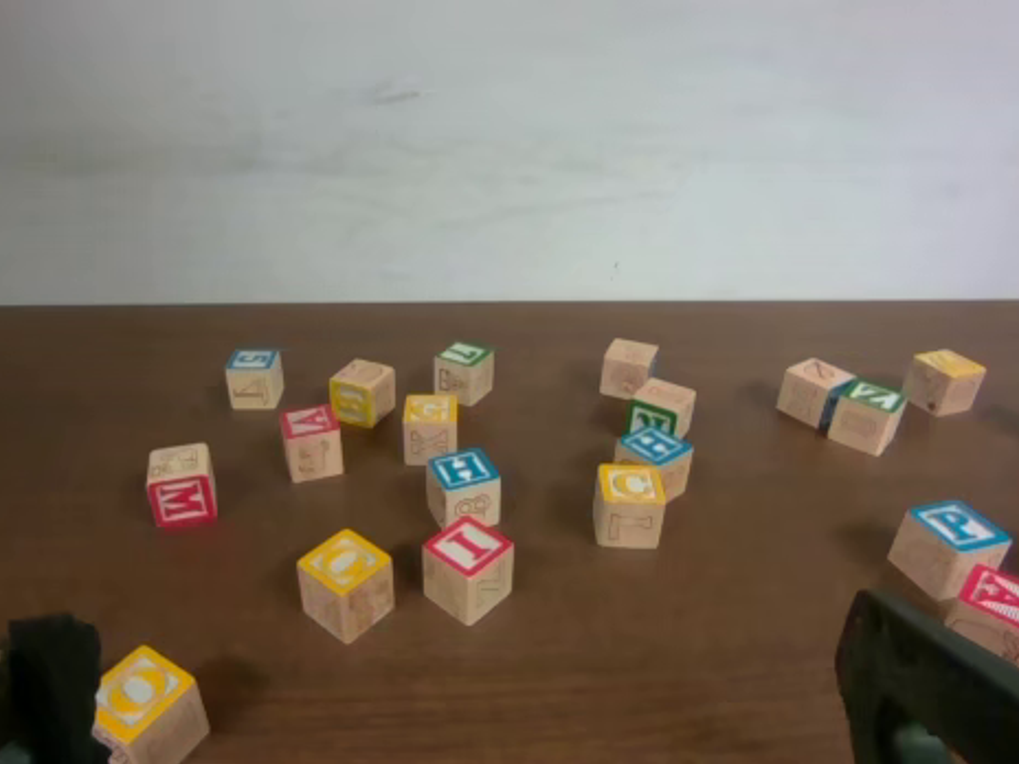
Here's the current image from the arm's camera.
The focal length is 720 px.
[request] Planning a pinch grasp: is the cube at pixel (x=468, y=556) narrower than the 7 cm finger gap?
A: No
B: Yes
[reply] B: Yes
[request] How far is the cube at pixel (x=468, y=556) from where the picture was taken?
A: 31.3 cm
B: 16.7 cm
[reply] A: 31.3 cm
